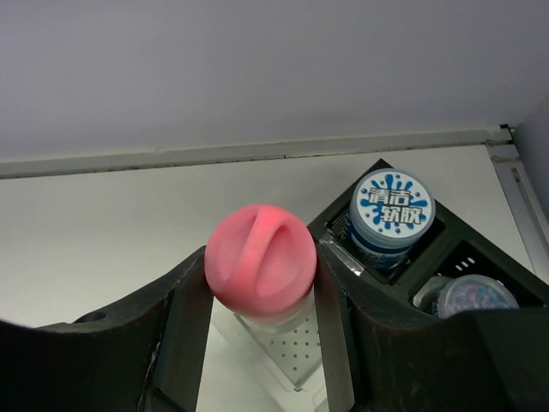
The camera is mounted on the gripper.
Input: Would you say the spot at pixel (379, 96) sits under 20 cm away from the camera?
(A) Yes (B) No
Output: B
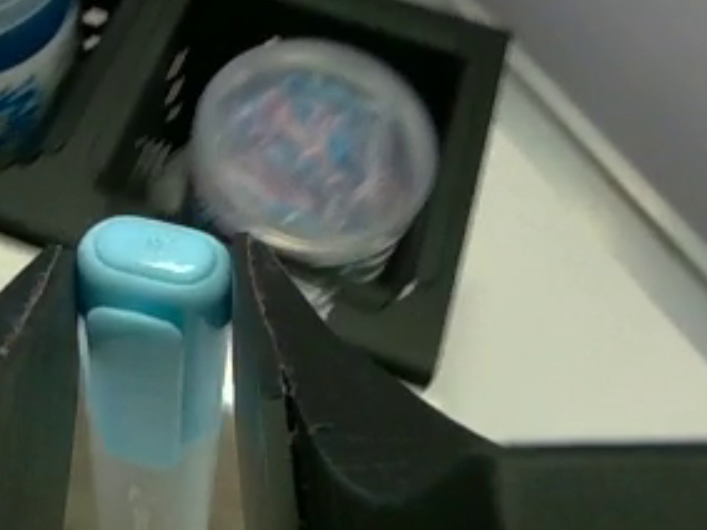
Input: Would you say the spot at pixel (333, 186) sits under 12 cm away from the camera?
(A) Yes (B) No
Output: B
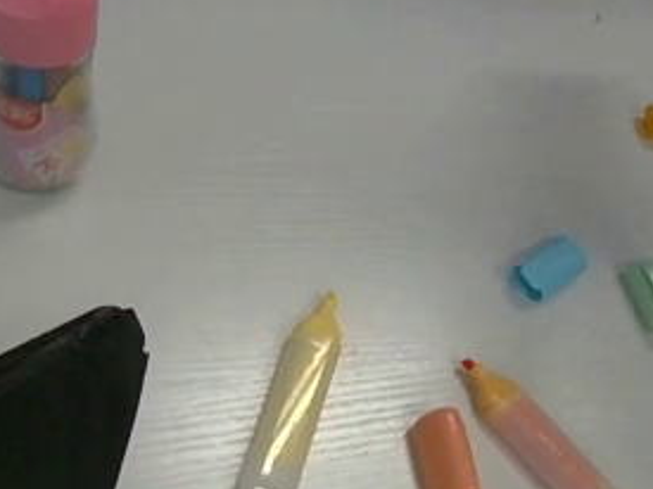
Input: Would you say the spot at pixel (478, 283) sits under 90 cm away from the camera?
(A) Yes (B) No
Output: A
